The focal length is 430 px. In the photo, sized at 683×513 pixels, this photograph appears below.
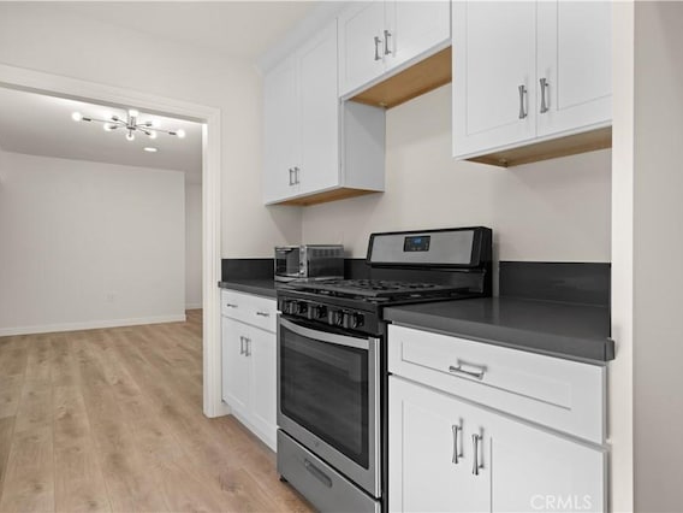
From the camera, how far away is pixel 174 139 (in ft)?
16.9

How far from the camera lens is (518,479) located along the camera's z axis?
3.50ft

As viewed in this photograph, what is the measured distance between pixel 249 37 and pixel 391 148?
3.89ft

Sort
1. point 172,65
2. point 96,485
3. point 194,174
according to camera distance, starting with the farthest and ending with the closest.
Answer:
point 194,174
point 172,65
point 96,485

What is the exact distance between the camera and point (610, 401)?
0.89 metres

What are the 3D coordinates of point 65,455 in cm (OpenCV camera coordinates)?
(-149, 108, 235)

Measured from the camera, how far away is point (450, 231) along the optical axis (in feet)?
6.41

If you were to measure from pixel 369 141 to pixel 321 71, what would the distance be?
1.56 ft

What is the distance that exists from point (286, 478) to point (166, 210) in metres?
5.98

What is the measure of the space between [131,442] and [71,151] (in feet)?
15.6

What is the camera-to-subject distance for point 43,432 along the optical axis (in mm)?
2659

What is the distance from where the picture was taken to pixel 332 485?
168cm

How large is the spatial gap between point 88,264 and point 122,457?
16.3ft

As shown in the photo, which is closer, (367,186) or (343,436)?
(343,436)

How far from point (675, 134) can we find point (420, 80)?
127cm

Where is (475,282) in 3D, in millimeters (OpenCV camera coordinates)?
(568, 109, 1831)

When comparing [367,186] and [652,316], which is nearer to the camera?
[652,316]

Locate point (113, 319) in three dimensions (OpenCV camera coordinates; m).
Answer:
(-3.46, 0.96, 6.59)

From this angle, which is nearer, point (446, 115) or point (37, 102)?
point (446, 115)

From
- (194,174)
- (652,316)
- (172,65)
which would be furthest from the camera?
(194,174)

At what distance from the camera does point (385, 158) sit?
8.11 feet

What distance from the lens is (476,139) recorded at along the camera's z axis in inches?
61.1

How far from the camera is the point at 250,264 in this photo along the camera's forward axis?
10.1ft
